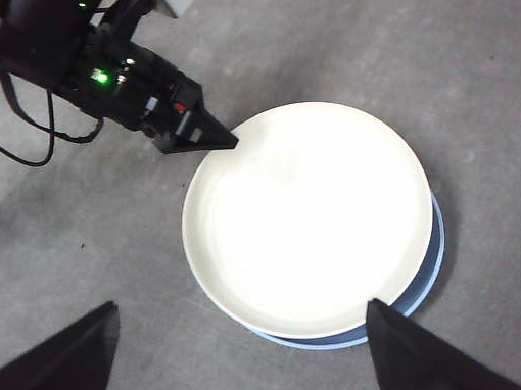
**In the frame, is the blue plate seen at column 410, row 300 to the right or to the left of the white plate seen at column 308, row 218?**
Right

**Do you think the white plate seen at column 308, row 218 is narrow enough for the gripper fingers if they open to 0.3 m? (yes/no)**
Yes

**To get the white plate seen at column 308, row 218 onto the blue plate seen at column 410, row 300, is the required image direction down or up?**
Down

